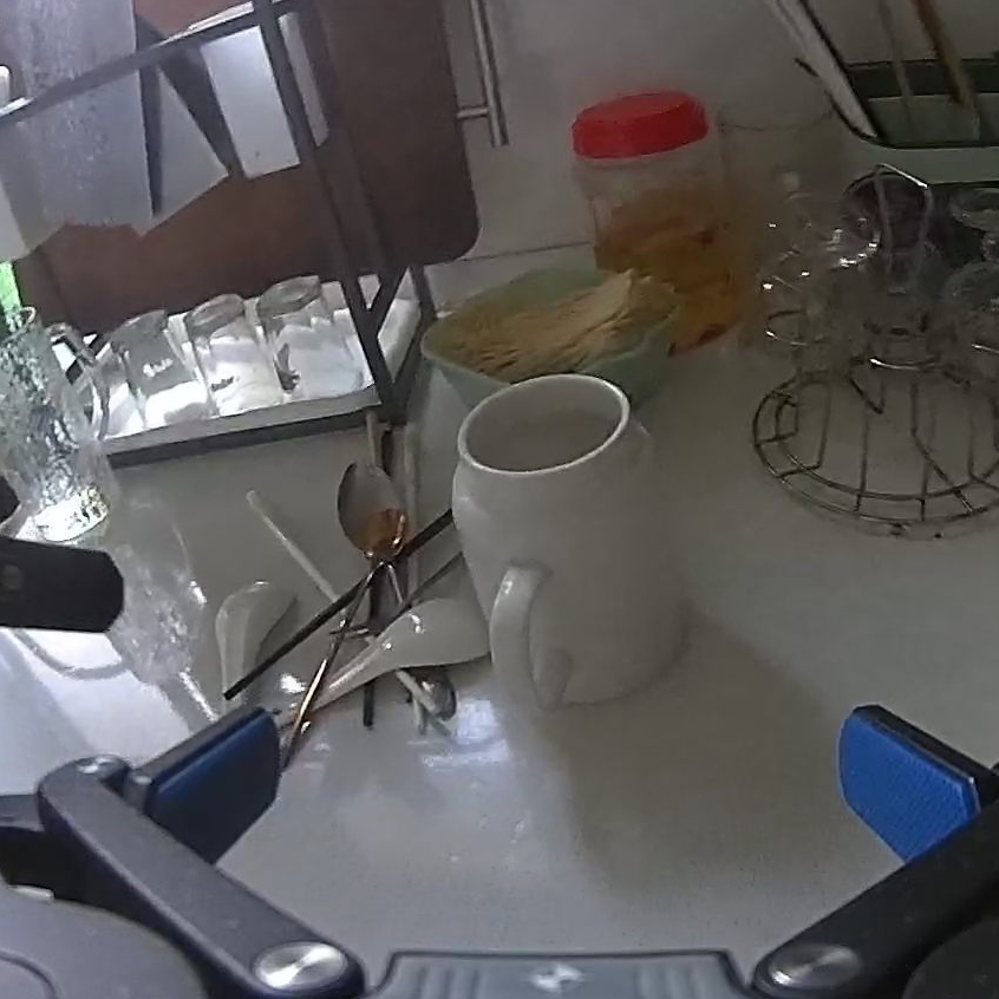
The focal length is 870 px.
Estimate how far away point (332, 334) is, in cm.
61.9
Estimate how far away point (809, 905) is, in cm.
28.6
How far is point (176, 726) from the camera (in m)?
0.41
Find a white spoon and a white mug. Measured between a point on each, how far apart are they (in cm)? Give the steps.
White spoon: at (248, 613), depth ~ 44.4 cm
White mug: at (556, 481), depth ~ 31.3 cm
Difference across the image ~ 17.9 cm
Depth difference = 44.4 - 31.3 = 13.1 cm
Total distance = sqrt(difference across the image**2 + depth difference**2) = sqrt(17.9**2 + 13.1**2) = 22.2 cm
